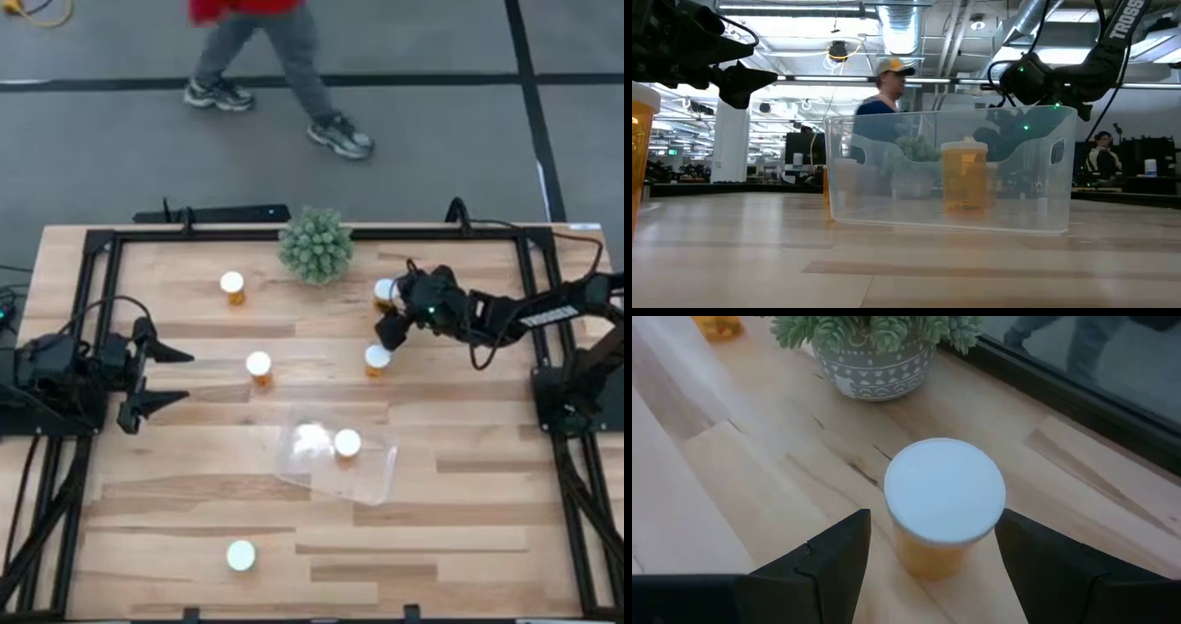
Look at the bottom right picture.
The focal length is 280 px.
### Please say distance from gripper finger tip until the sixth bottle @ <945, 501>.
around 1.6 cm

